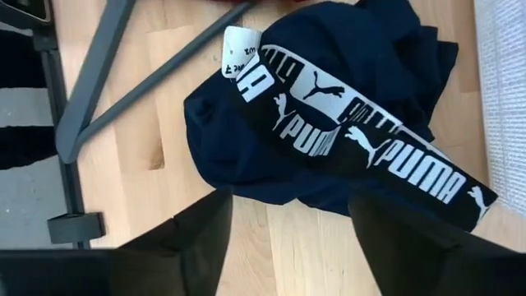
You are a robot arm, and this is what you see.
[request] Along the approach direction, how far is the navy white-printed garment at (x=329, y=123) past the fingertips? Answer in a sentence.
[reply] The forward distance from the fingertips along the approach axis to the navy white-printed garment at (x=329, y=123) is 5in.
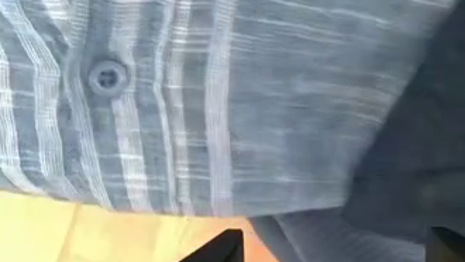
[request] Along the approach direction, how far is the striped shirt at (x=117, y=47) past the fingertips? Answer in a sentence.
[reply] The forward distance from the fingertips along the approach axis to the striped shirt at (x=117, y=47) is 2in.
